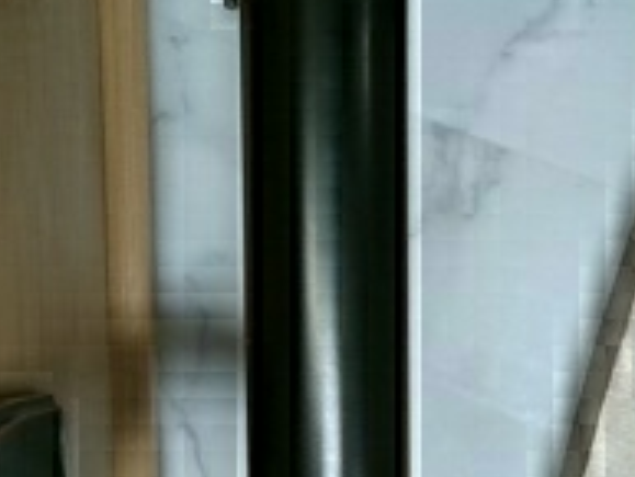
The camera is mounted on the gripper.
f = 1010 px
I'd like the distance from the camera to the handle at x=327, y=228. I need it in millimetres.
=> 123 mm
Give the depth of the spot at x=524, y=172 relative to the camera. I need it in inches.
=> 8.3 in
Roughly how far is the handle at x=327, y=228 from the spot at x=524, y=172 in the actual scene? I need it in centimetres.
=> 9.7 cm
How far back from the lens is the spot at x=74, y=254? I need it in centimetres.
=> 17.9 cm
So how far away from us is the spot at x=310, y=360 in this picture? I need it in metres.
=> 0.125 m
